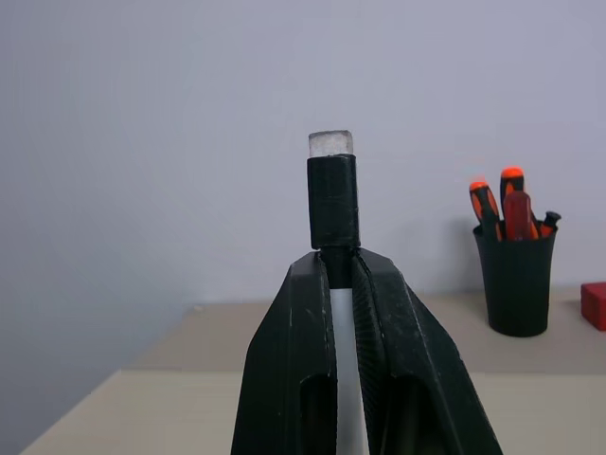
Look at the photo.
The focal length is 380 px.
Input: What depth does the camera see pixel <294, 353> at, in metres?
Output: I'd estimate 0.062 m.
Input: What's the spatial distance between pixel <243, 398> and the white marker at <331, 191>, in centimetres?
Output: 5.8 cm
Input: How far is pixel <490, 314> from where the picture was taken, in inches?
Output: It's 17.2 in away.
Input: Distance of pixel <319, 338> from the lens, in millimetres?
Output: Estimated at 64 mm.
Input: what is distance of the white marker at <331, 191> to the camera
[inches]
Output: It's about 3.9 in away.
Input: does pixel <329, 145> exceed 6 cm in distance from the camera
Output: yes
